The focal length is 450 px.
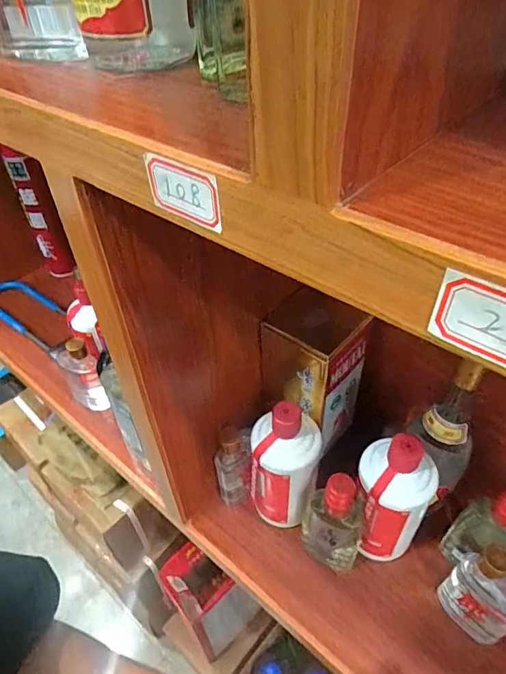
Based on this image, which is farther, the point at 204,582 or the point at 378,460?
the point at 204,582

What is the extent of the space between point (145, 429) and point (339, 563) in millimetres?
270

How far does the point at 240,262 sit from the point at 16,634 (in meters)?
0.339

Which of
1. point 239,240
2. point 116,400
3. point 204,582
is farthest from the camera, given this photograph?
point 204,582

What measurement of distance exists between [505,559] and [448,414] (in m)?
0.137

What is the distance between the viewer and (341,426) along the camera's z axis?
585 mm

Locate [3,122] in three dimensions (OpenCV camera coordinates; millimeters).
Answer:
(-146, -125, 264)

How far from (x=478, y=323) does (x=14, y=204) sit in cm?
94.2

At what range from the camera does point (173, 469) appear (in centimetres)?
54.4

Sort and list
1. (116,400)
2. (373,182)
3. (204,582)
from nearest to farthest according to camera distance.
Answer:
(373,182) → (116,400) → (204,582)

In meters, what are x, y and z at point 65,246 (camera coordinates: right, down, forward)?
(-0.376, -0.182, 0.906)

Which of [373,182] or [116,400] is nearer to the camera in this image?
[373,182]

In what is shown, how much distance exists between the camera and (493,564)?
0.400 meters

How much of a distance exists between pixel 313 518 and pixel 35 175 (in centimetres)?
71.9

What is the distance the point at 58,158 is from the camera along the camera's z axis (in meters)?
0.248

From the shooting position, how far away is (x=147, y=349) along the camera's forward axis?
1.489 ft

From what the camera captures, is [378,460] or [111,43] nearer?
[111,43]

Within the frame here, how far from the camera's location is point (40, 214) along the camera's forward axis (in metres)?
0.840

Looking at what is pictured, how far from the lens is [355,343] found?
18.88 inches

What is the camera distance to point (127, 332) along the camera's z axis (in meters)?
0.436

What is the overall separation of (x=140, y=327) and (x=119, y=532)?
77.3cm

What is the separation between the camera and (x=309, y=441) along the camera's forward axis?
47.2cm

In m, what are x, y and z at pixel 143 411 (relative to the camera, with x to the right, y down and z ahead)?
(-0.125, 0.085, 0.512)
